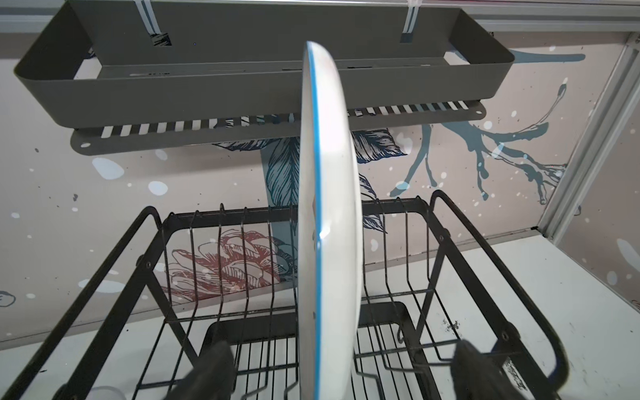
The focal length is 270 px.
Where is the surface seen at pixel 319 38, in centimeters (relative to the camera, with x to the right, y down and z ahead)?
(0.0, -17.3, 30.9)

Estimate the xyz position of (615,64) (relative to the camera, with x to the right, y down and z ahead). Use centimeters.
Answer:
(53.6, -22.9, 44.6)

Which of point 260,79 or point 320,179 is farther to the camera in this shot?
point 260,79

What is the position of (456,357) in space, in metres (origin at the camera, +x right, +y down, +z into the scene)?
(0.044, 0.048, 0.084)

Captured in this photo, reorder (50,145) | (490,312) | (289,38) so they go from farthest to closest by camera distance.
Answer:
1. (50,145)
2. (289,38)
3. (490,312)

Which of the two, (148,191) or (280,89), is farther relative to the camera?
(148,191)

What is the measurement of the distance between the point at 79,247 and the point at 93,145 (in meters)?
0.30

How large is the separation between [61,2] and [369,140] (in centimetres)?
37.5

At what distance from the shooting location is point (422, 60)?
345mm

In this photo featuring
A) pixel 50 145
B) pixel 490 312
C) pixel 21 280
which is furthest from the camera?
pixel 21 280

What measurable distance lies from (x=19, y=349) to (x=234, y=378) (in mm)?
565

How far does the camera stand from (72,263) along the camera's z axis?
44.7 cm

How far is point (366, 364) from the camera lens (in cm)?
38.2

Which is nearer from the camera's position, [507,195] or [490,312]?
[490,312]

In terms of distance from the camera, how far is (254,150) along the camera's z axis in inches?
16.60

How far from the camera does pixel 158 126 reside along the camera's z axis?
9.12 inches

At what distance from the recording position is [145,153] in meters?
0.39

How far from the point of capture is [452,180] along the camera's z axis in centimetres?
52.8

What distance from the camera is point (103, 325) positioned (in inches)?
7.47

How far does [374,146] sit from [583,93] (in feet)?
1.35

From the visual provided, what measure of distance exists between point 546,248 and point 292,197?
56.4 centimetres

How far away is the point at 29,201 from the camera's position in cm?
39.2

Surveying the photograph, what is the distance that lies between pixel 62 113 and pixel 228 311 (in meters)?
0.37
